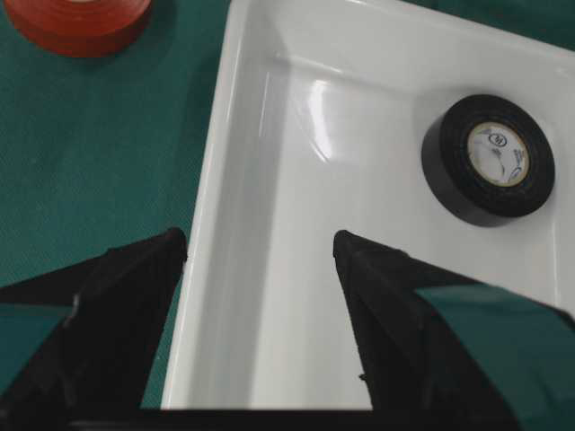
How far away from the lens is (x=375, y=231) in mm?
298

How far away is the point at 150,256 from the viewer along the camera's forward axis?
0.128 metres

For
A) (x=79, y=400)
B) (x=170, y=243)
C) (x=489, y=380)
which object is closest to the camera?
(x=489, y=380)

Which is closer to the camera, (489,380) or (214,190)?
(489,380)

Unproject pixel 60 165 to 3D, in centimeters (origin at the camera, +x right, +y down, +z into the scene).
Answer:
(-10.3, -2.7, 26.9)

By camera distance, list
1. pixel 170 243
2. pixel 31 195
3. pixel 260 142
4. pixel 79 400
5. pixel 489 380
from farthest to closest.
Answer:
pixel 260 142 > pixel 31 195 > pixel 170 243 > pixel 79 400 > pixel 489 380

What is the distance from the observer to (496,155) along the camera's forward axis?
329 millimetres

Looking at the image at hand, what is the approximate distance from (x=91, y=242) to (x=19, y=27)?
4.31 inches

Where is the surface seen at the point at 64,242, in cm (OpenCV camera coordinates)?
(-9.8, 0.9, 26.0)

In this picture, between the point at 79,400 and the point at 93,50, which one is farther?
the point at 93,50

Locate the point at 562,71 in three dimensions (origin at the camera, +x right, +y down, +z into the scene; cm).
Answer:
(15.3, -8.4, 32.0)

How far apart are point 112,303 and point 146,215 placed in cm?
16.9

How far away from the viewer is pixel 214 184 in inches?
9.37

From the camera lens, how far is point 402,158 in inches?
12.42

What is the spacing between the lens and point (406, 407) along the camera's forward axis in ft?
0.369

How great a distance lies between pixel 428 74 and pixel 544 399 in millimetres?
270

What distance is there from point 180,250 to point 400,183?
0.588 feet

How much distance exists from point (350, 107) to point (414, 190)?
0.186ft

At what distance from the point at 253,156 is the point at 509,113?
145mm

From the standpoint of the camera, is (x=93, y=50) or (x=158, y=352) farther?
(x=93, y=50)

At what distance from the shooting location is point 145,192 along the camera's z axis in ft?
0.905

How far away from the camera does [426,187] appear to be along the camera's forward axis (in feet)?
1.030

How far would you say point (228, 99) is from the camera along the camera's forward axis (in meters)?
0.252
